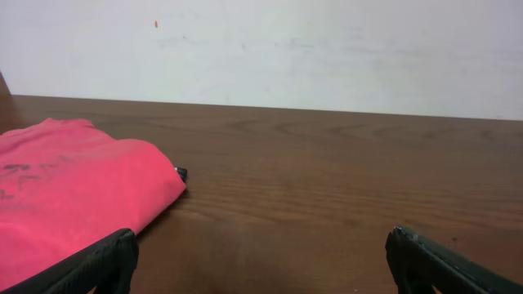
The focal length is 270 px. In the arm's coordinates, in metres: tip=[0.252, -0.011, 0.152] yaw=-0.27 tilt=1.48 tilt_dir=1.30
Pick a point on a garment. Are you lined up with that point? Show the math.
Garment: at (90, 184)
Where the gripper would land if it went straight down: below the image
Offset right in the image: about -0.164 m
Offset up in the image: about 0.139 m
Image right, in the arm's axes = (cos(yaw), sin(yaw)) = (cos(-0.27), sin(-0.27)) = (0.964, -0.267)
Image up, in the arm's axes = (-sin(yaw), cos(yaw)) = (0.267, 0.964)
Move = offset right * image right + offset up * image up = -0.164 * (0.964, -0.267) + 0.139 * (0.267, 0.964) = (-0.121, 0.178) m
New position = tip + move = (0.252, -0.011) + (-0.121, 0.178) = (0.131, 0.167) m
Distance to move = sqrt((-0.121)^2 + 0.178^2) = 0.215 m
Lined up (within 0.02 m)? 0.215 >= 0.02, so no
